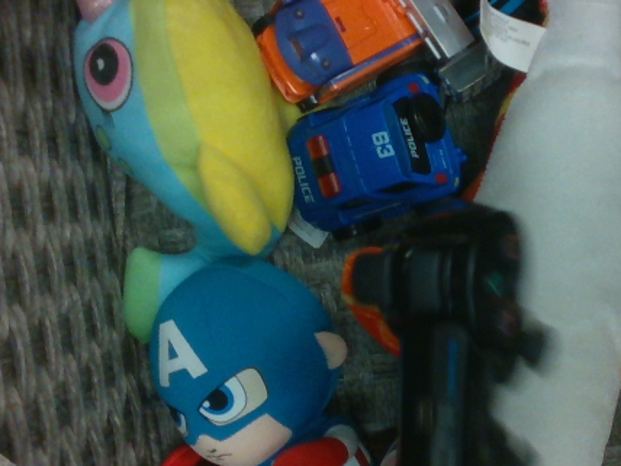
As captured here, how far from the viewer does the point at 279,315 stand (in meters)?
0.350

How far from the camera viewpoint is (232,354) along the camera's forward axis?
1.120 feet

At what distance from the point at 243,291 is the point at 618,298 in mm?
150

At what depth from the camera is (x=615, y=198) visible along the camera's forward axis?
269 millimetres

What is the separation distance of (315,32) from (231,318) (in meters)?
0.116

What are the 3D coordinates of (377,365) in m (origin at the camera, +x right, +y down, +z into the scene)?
(0.031, 0.060, 0.397)

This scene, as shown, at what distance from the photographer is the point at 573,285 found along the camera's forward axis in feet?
0.866

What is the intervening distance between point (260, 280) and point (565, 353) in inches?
5.40

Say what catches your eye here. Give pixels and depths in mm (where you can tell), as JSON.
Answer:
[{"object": "black gamepad", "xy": [456, 397]}, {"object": "blue-masked doll", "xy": [244, 362], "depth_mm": 341}, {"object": "long white plush toy", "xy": [573, 224], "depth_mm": 267}, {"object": "orange truck", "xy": [354, 21]}, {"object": "blue police car", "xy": [373, 158], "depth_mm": 336}]

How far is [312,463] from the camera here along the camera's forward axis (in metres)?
0.342

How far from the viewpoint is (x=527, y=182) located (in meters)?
0.276

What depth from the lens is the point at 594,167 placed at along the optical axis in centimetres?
27.1

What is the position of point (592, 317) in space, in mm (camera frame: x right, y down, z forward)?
(86, 26, 262)

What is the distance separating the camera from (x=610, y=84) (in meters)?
0.277
